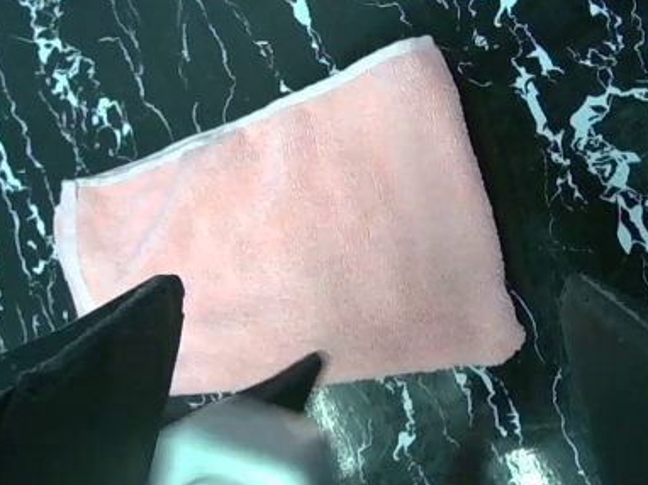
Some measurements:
<question>Of the spot at pixel column 604, row 219 and the spot at pixel column 382, row 462, which has the smaller depth?</question>
<answer>spot at pixel column 604, row 219</answer>
<question>The spot at pixel column 106, row 29 — depth (millimeters)? Digits only.</question>
<answer>518</answer>
<question>Do you think the spot at pixel column 212, row 33 or the spot at pixel column 567, row 14 is closer to the camera?</question>
<answer>spot at pixel column 567, row 14</answer>
<question>Camera-to-spot at pixel column 36, row 285 range (millimeters)? Digits only.</question>
<answer>584</answer>
<question>What is the distance between the camera and the spot at pixel column 582, row 156 (millimeters)? Digits only.</question>
<answer>345</answer>
<question>What distance is there between the spot at pixel column 382, row 462 and the spot at pixel column 106, row 29 (millimeters)? Digits only.</question>
<answer>378</answer>
